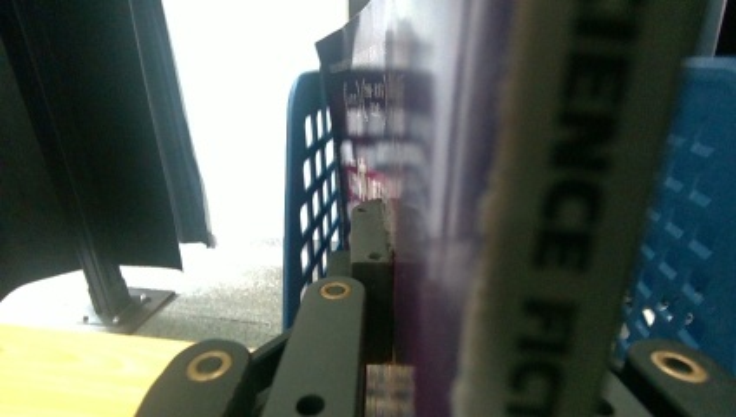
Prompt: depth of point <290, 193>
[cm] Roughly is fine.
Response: 16

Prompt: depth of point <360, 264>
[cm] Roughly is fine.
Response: 9

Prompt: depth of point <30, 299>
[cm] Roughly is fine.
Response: 128

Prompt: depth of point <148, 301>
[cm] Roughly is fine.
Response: 145

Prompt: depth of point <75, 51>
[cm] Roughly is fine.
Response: 112

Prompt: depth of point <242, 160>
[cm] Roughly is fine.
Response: 169

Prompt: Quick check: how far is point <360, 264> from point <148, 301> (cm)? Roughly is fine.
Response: 164

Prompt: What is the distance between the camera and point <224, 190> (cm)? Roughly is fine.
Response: 176

